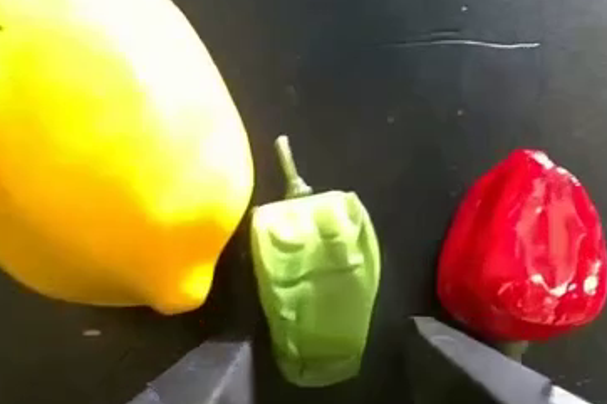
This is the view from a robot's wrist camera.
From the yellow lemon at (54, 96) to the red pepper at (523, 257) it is eighty-six millimetres.
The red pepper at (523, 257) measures thirty-two millimetres across.
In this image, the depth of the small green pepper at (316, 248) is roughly ninety-three millimetres.
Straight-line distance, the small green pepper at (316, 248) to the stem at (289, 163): thirty-four millimetres.
